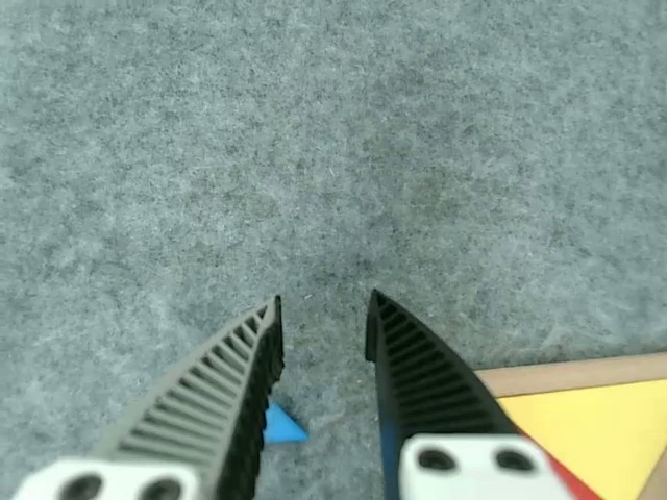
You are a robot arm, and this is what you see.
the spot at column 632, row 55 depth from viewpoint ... 0.24 m
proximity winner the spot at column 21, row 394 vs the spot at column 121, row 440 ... the spot at column 121, row 440
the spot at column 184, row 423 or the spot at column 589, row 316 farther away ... the spot at column 589, row 316
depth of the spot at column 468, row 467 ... 0.07 m
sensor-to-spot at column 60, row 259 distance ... 0.17 m
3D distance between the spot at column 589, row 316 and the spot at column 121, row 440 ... 0.20 m
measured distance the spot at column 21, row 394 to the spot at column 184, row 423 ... 0.11 m
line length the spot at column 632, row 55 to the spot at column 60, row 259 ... 0.28 m
